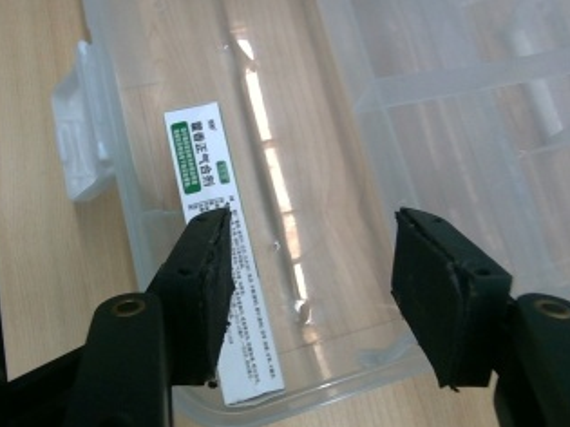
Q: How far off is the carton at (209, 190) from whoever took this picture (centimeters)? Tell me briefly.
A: The carton at (209, 190) has a depth from the camera of 18.5 centimeters.
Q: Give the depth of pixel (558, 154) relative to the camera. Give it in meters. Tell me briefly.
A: From the viewpoint of this photo, pixel (558, 154) is 0.334 meters away.
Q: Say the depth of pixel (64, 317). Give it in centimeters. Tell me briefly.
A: In camera coordinates, pixel (64, 317) has a depth of 25.0 centimeters.
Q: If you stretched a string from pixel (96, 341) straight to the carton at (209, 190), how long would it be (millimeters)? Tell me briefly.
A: Straight-line distance, pixel (96, 341) to the carton at (209, 190): 130 millimeters.
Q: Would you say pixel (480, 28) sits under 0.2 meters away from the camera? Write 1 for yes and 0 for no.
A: 0
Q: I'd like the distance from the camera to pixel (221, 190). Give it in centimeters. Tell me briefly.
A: The estimated depth of pixel (221, 190) from the camera is 18.6 centimeters.
